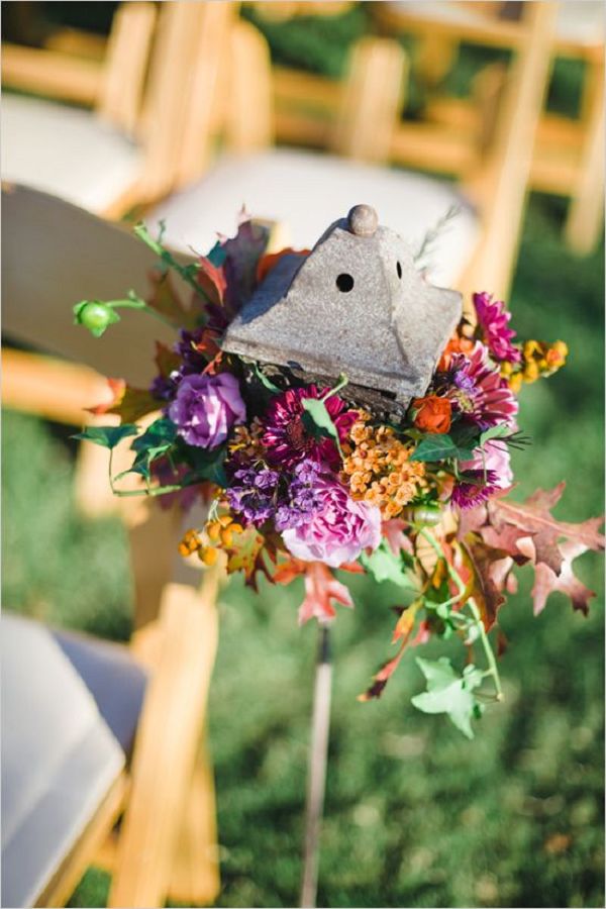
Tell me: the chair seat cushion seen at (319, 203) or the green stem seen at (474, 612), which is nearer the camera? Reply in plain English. Comparing how far the chair seat cushion seen at (319, 203) and the green stem seen at (474, 612) are from the camera, the nearer is the green stem.
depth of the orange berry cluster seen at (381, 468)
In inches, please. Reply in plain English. The camera is separated from the orange berry cluster seen at (381, 468) by 35.0 inches.
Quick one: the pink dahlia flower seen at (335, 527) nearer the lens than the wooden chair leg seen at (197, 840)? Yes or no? yes
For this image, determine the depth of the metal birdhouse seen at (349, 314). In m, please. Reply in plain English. The metal birdhouse seen at (349, 314) sits 0.894 meters from the camera.
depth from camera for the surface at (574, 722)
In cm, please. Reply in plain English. The surface at (574, 722) sits 168.3 centimeters from the camera.
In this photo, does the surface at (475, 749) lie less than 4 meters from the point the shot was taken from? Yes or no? yes
